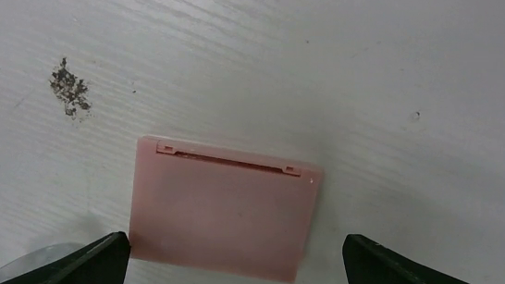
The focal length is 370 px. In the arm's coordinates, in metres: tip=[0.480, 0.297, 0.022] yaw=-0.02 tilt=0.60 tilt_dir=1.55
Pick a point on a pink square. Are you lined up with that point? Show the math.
Pink square: pixel (224, 219)
Where the gripper would land if lowered straight down: (234, 231)
Error right in the image ~ -0.004 m
Error up in the image ~ 0.006 m
Image right, in the arm's axes = (cos(yaw), sin(yaw)) = (cos(-0.02), sin(-0.02)) = (1.000, -0.020)
Image up, in the arm's axes = (-sin(yaw), cos(yaw)) = (0.020, 1.000)
Move = error right * image right + error up * image up = -0.004 * (1.000, -0.020) + 0.006 * (0.020, 1.000) = (-0.004, 0.006) m
Goal = tip + move = (0.480, 0.297) + (-0.004, 0.006) = (0.476, 0.303) m
Length of the move = sqrt((-0.004)**2 + 0.006**2) = 0.007 m
Lined up (within 0.02 m)? 0.007 < 0.02, so yes
